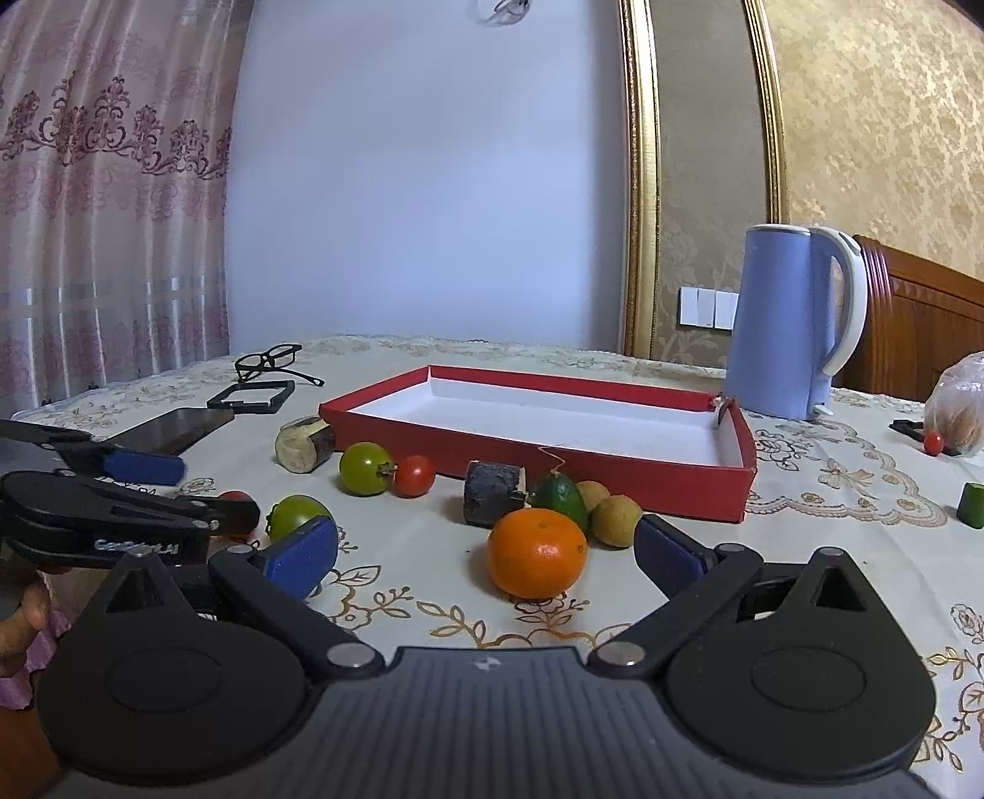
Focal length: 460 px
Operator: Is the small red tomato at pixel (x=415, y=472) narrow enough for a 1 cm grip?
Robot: No.
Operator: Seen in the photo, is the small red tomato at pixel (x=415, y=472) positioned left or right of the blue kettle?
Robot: left
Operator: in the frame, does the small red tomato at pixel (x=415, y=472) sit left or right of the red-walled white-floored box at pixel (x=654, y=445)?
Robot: left
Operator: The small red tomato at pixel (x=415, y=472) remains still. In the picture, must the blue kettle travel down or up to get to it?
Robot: down
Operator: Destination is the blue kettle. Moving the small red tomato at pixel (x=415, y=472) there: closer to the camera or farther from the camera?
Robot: farther
